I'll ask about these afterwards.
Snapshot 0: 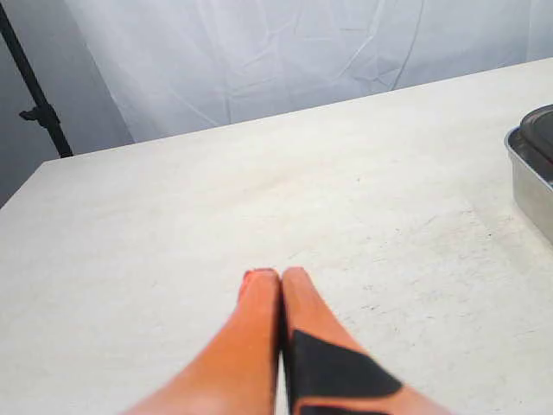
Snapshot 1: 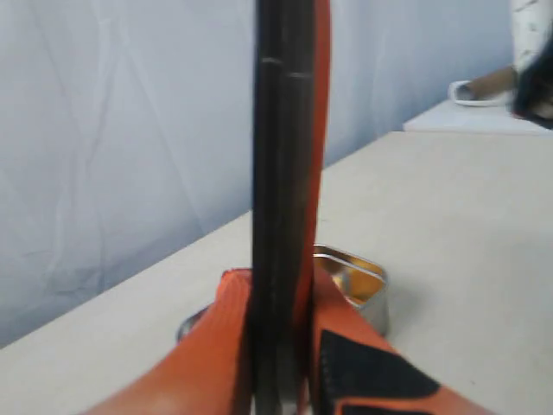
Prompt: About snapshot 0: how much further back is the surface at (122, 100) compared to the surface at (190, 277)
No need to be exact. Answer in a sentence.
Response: It's 0.37 m farther away.

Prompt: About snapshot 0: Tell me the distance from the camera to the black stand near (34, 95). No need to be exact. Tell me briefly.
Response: Roughly 0.75 m.

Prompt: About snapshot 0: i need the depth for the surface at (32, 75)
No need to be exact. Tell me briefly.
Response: Around 0.73 m.

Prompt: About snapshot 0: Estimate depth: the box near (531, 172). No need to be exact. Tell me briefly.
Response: Somewhere near 0.34 m.

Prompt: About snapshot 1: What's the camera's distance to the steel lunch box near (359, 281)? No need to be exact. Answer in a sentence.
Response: It's 0.51 m away.

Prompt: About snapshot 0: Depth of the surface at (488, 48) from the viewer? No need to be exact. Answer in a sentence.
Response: I'd say 0.72 m.

